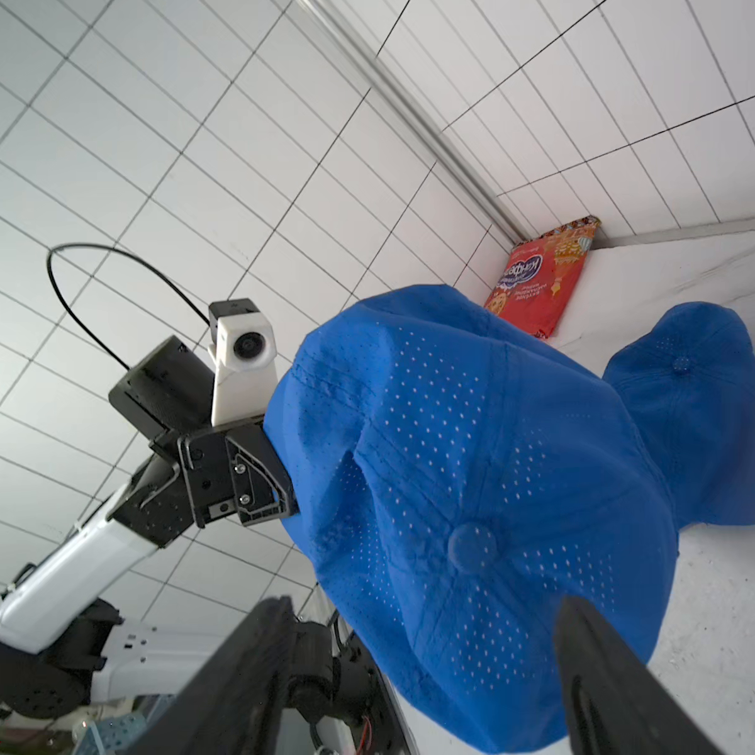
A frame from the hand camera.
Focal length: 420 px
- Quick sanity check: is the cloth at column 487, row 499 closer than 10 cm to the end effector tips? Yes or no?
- Yes
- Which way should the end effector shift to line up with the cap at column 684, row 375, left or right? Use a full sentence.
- To reach the cap at column 684, row 375, the hand has to go right.
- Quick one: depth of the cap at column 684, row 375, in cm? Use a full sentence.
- The depth of the cap at column 684, row 375 is 39.0 cm.
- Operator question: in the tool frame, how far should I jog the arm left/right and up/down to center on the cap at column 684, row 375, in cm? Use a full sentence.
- The alignment correction needed for the cap at column 684, row 375 in gripper coordinates is 24.0 cm right and 8.5 cm down.
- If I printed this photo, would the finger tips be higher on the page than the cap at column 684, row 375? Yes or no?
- No.
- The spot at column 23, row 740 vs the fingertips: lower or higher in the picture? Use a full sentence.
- In the picture, the spot at column 23, row 740 appears lower than the fingertips.
